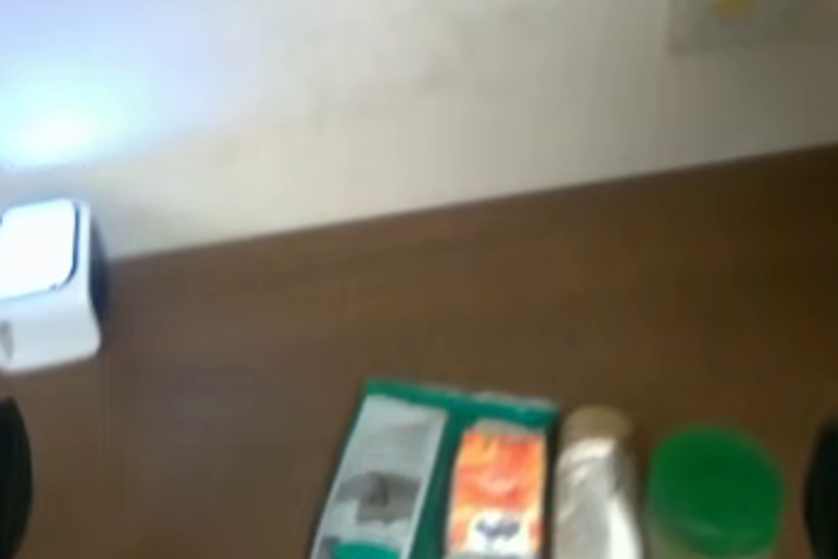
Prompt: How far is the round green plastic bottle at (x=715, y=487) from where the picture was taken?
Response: 398 mm

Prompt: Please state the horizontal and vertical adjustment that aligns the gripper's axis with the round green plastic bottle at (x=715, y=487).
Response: 159 mm to the right / 240 mm down

